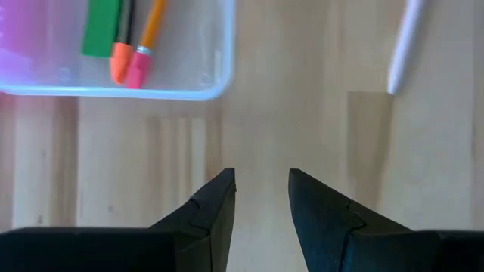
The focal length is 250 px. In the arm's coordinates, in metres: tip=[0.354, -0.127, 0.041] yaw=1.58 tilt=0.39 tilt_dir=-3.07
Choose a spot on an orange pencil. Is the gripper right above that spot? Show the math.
Orange pencil: at (140, 65)
Where the gripper would land: (261, 170)
Error right in the image: about -0.076 m
Error up in the image: about 0.068 m
Image right, in the arm's axes = (cos(yaw), sin(yaw)) = (cos(1.58), sin(1.58)) = (-0.009, 1.000)
Image up, in the arm's axes = (-sin(yaw), cos(yaw)) = (-1.000, -0.009)
Move = error right * image right + error up * image up = -0.076 * (-0.009, 1.000) + 0.068 * (-1.000, -0.009) = (-0.067, -0.077) m
Goal = tip + move = (0.354, -0.127) + (-0.067, -0.077) = (0.287, -0.204) m
Distance to move = sqrt((-0.067)^2 + (-0.077)^2) = 0.102 m
Lined up (within 0.02 m)? 0.102 >= 0.02, so no
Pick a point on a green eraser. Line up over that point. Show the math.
Green eraser: at (94, 45)
Where the gripper would land: (261, 170)
Error right in the image: about -0.106 m
Error up in the image: about 0.081 m
Image right, in the arm's axes = (cos(yaw), sin(yaw)) = (cos(1.58), sin(1.58)) = (-0.009, 1.000)
Image up, in the arm's axes = (-sin(yaw), cos(yaw)) = (-1.000, -0.009)
Move = error right * image right + error up * image up = -0.106 * (-0.009, 1.000) + 0.081 * (-1.000, -0.009) = (-0.080, -0.107) m
Goal = tip + move = (0.354, -0.127) + (-0.080, -0.107) = (0.274, -0.234) m
Distance to move = sqrt((-0.080)^2 + (-0.107)^2) = 0.134 m
Lined up already (within 0.02 m)? 0.134 >= 0.02, so no
